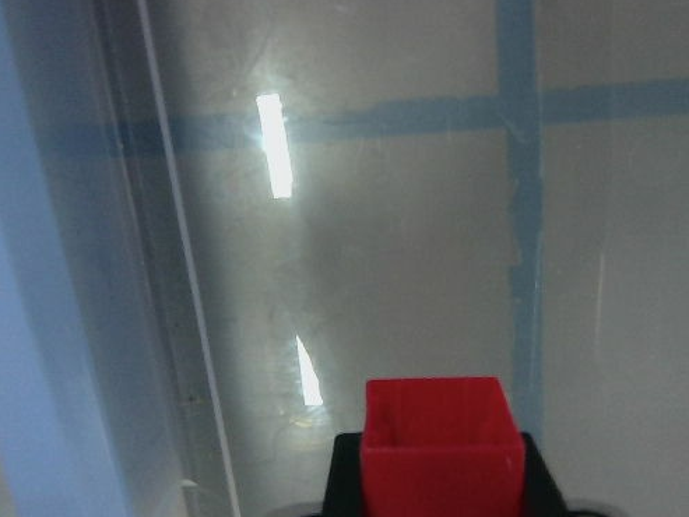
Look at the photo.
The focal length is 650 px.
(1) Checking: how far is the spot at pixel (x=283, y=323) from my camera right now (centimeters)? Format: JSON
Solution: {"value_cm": 20.5}
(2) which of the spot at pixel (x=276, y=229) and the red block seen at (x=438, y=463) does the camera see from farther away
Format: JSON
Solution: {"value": "spot at pixel (x=276, y=229)"}
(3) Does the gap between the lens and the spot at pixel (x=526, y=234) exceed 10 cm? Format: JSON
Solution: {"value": true}
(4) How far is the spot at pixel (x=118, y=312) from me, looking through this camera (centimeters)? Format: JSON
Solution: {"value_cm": 19.7}
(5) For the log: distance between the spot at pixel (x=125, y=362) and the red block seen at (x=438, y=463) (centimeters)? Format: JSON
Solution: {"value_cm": 11.4}
